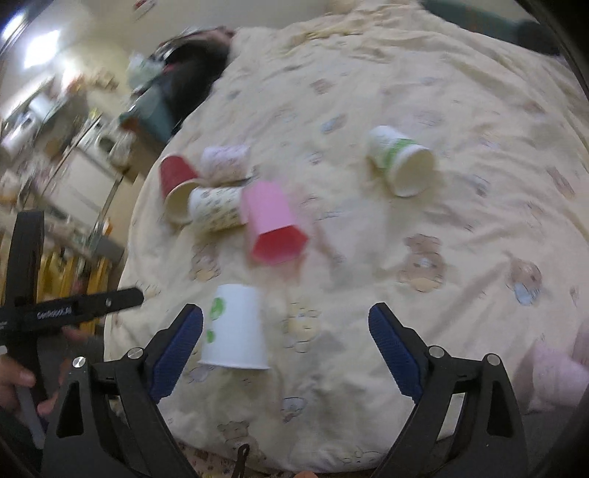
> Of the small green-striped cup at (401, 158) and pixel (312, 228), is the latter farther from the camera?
Yes
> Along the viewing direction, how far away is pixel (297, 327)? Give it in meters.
Approx. 0.216 m
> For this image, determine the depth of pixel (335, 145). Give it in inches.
Approx. 12.9 in
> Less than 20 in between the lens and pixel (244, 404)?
Yes
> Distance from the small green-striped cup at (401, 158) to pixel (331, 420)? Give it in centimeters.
Approx. 27.9 cm
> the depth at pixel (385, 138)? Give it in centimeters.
Approx. 23.9 cm
